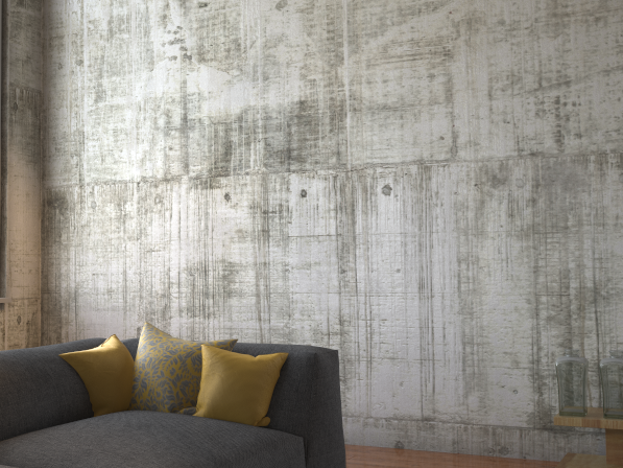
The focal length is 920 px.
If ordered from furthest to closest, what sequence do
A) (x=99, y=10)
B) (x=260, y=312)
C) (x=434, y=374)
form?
1. (x=99, y=10)
2. (x=260, y=312)
3. (x=434, y=374)

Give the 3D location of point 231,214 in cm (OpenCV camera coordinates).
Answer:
(-58, -14, 666)

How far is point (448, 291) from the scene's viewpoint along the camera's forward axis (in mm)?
6031

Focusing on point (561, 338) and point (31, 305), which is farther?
point (31, 305)

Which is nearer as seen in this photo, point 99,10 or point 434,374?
point 434,374

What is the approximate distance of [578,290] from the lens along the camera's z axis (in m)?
5.73

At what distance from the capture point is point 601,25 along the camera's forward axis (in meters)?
5.73

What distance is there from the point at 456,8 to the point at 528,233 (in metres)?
1.52

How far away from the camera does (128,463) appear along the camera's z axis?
2881mm

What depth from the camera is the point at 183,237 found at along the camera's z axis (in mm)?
6809

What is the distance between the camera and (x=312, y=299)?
21.0ft

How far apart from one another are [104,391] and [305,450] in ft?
2.77

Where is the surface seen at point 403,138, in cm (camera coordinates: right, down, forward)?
(60, -63, 618)

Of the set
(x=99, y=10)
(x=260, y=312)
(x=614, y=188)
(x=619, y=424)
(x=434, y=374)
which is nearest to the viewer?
(x=619, y=424)

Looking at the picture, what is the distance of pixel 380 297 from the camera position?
244 inches

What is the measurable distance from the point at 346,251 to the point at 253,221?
2.43 feet

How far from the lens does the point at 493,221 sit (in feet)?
19.5

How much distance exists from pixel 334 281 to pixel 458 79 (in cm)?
156

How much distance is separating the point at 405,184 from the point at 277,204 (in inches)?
36.8

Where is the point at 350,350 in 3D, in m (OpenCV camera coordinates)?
(0.26, 0.78, 6.27)

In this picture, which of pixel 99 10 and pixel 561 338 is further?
pixel 99 10

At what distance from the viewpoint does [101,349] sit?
3839mm

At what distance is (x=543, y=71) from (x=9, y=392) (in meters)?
3.91
